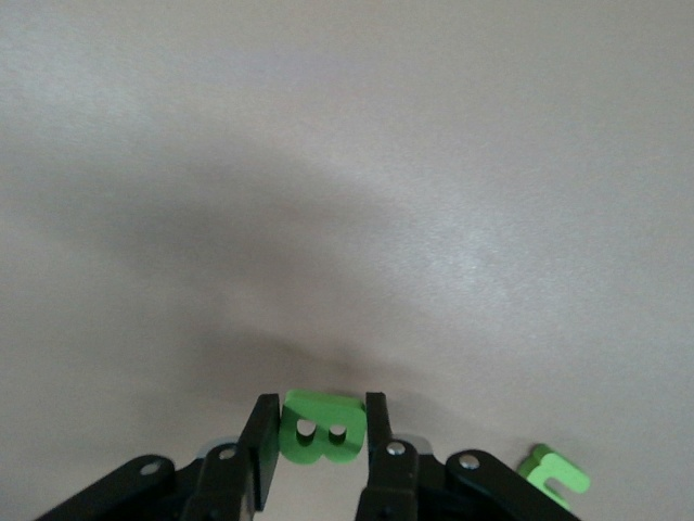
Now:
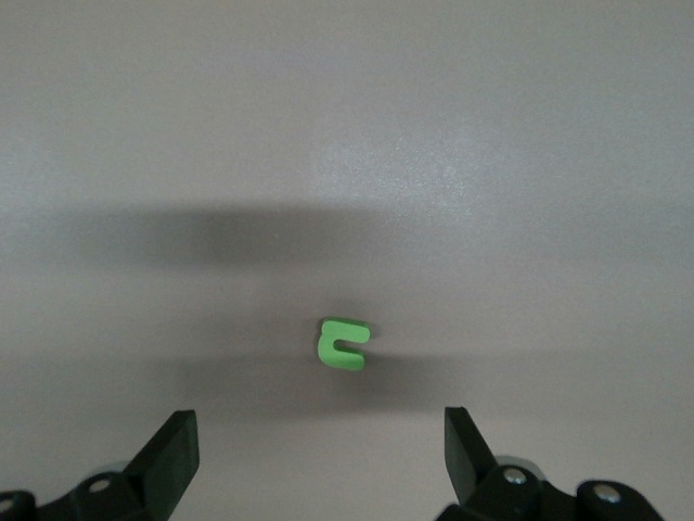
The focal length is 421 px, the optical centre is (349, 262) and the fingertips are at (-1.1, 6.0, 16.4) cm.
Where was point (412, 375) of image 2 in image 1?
out of view
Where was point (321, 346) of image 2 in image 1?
[532, 476]
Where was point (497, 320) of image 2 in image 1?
out of view
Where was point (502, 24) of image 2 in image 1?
out of view
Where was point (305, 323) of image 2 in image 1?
[515, 441]
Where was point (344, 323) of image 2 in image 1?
[568, 463]
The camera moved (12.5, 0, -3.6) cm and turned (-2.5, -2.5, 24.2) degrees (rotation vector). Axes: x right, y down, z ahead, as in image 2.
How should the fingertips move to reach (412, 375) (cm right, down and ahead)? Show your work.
In image 1: out of view, so can't triangulate
Depth by eye ≈ 21.7 cm
Right of the camera = (x − centre x) × depth ÷ focal length = (412 − 349) × 21.7 ÷ 421 = 3.2 cm
Down from the camera = (y − centre y) × depth ÷ focal length = (375 − 262) × 21.7 ÷ 421 = 5.8 cm
From the fingertips = (right, down, depth) − fingertips = (3.2, 5.8, 21.7) − (-1.1, 6.0, 16.4) = (4.3, -0.2, 5.3) cm
Is that point where the fingertips would close? no
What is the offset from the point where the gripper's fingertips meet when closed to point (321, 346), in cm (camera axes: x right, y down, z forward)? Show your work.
In image 1: (532, 476)
Lens distortion: small
Corrected for the turn = (532, 476) rotated by (2.5, 2.5, -24.2) degrees = (620, 361)
Shift in x = 620 − 321 = 299 px
Pixels from centre = 620 − 349 = 271 px
Depth = (focal length × move right − pixels from centre × move ahead) ÷ shift = (421 × 12.5 − 271 × (-3.6)) ÷ 299 = (5262.5 − (-975.6)) ÷ 299 = 6238.1 ÷ 299 = 20.9 cm
Right of the camera = (x − centre x) × depth ÷ focal length = (321 − 349) × 20.9 ÷ 421 = -1.4 cm
Down from the camera = (y − centre y) × depth ÷ focal length = (346 − 262) × 20.9 ÷ 421 = 4.2 cm
From the fingertips = (right, down, depth) − fingertips = (-1.4, 4.2, 20.9) − (-1.1, 6.0, 16.4) = (-0.3, -1.8, 4.5) cm
Is that point where the fingertips would close? no
